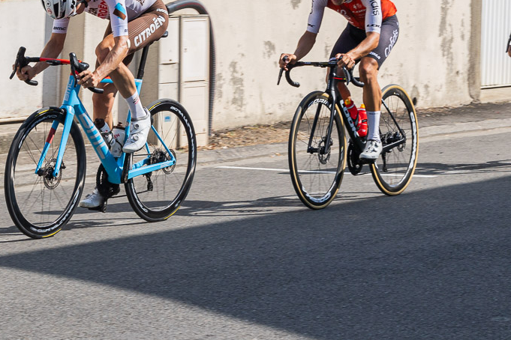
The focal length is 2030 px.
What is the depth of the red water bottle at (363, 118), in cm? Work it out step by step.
Opposite edges: (362, 104), (363, 137)
Actual span ≈ 25.1 cm
Span in pixels = sqrt((363 - 362)^2 + (137 - 104)^2) = 33 px
Distance from the camera = focal length * actual span / span in pixels = 2030 * 25.1 / 33 = 1544.0 cm
